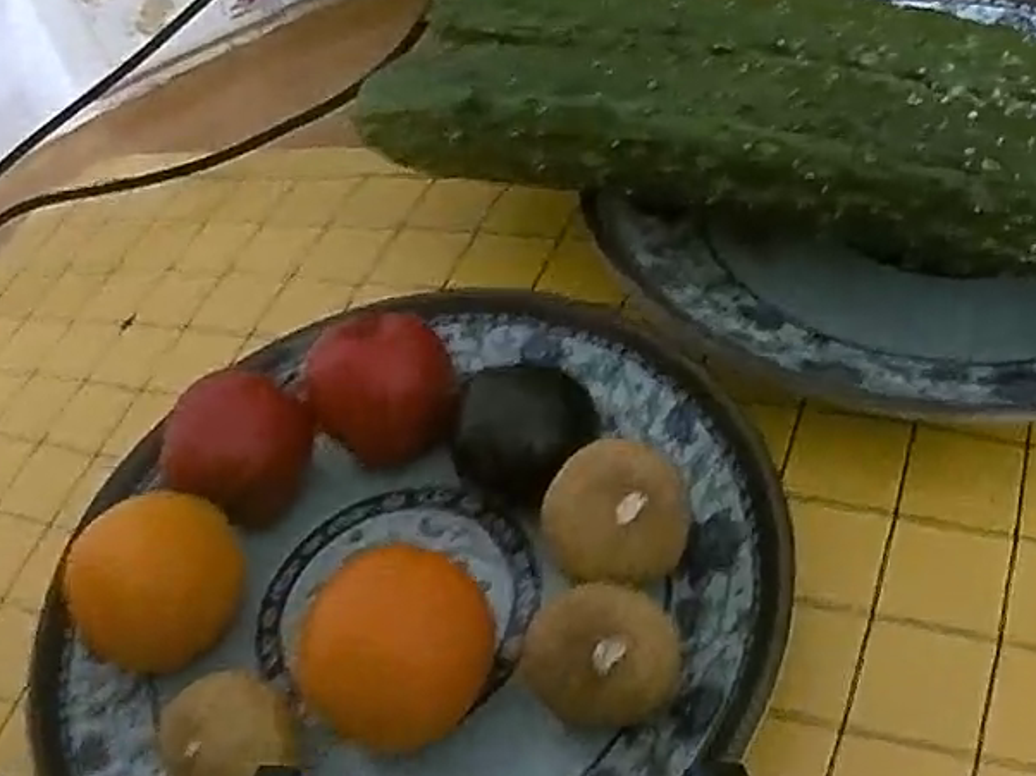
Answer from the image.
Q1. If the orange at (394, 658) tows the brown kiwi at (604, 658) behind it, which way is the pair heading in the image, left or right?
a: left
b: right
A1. a

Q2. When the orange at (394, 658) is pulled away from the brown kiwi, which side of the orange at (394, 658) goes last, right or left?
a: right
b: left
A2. a

